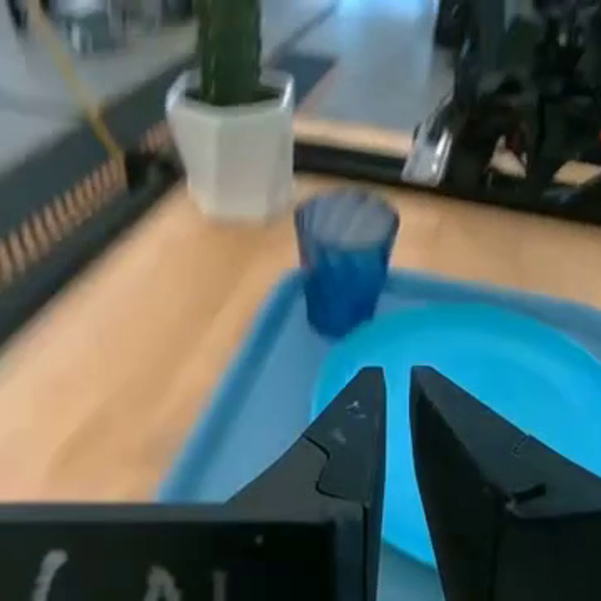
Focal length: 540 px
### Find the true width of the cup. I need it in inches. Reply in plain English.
For the cup, the width is 2.9 inches.

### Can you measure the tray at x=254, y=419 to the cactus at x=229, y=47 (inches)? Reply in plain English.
Going straight from the tray at x=254, y=419 to the cactus at x=229, y=47 covers 14.7 inches.

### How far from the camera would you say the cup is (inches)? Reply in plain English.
In camera coordinates, the cup has a depth of 18.0 inches.

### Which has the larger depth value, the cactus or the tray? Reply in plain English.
When the cactus and the tray are compared by camera distance, the farther is the cactus.

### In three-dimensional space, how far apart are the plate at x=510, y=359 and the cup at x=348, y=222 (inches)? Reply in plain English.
The plate at x=510, y=359 and the cup at x=348, y=222 sit about 7.3 inches from each other.

